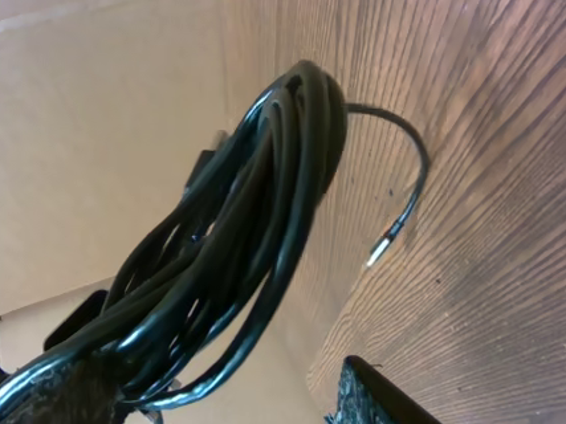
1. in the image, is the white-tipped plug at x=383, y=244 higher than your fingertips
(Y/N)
Y.
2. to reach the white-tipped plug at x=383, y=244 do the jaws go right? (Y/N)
Y.
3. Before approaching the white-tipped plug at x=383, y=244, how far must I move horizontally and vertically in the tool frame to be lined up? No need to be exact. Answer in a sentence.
In the end effector's frame, pointing the fingers straight at the white-tipped plug at x=383, y=244 calls for a shift of 13 cm right and 10 cm down.
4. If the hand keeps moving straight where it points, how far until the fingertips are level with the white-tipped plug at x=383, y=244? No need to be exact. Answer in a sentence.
Along where the gripper points, the separation between its tips and the white-tipped plug at x=383, y=244 is 26 cm.
